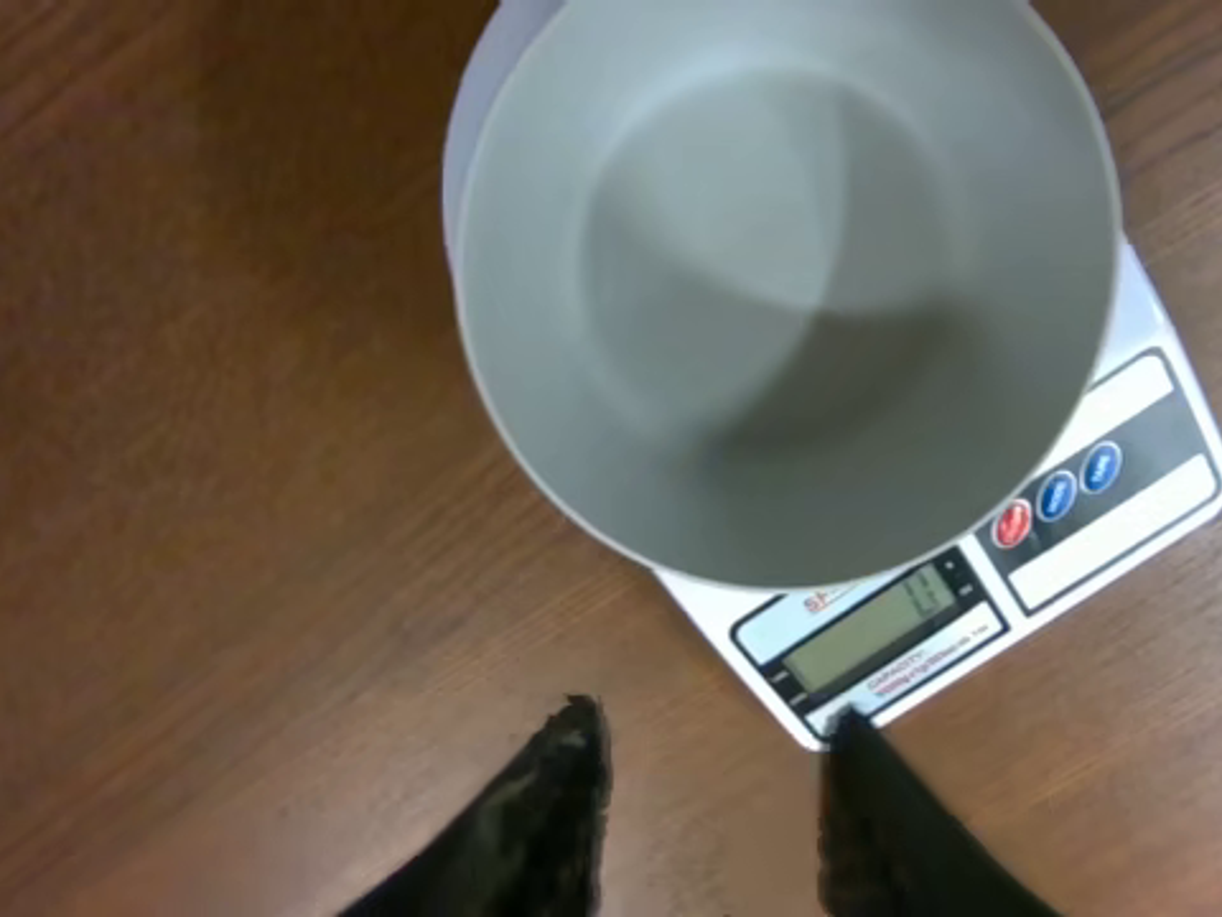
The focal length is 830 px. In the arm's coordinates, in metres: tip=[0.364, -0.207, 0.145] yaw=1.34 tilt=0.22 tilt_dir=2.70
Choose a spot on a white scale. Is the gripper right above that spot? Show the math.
White scale: pixel (861, 645)
Spot straight below the gripper: (708, 525)
Error right in the image ≈ 0.046 m
Error up in the image ≈ -0.057 m
Image right, in the arm's axes = (cos(yaw), sin(yaw)) = (cos(1.34), sin(1.34)) = (0.229, 0.973)
Image up, in the arm's axes = (-sin(yaw), cos(yaw)) = (-0.973, 0.229)
Move = error right * image right + error up * image up = 0.046 * (0.229, 0.973) + (-0.057) * (-0.973, 0.229) = (0.066, 0.032) m
Goal = tip + move = (0.364, -0.207) + (0.066, 0.032) = (0.430, -0.175) m
Distance to move = sqrt(0.066^2 + 0.032^2) = 0.073 m
Lined up (within 0.02 m)? 0.073 >= 0.02, so no
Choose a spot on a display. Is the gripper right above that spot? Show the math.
Display: pixel (917, 597)
Spot straight below the gripper: (708, 525)
Error right in the image ≈ 0.062 m
Error up in the image ≈ -0.042 m
Image right, in the arm's axes = (cos(yaw), sin(yaw)) = (cos(1.34), sin(1.34)) = (0.229, 0.973)
Image up, in the arm's axes = (-sin(yaw), cos(yaw)) = (-0.973, 0.229)
Move = error right * image right + error up * image up = 0.062 * (0.229, 0.973) + (-0.042) * (-0.973, 0.229) = (0.055, 0.051) m
Goal = tip + move = (0.364, -0.207) + (0.055, 0.051) = (0.419, -0.156) m
Distance to move = sqrt(0.055^2 + 0.051^2) = 0.075 m
Lined up (within 0.02 m)? 0.075 >= 0.02, so no
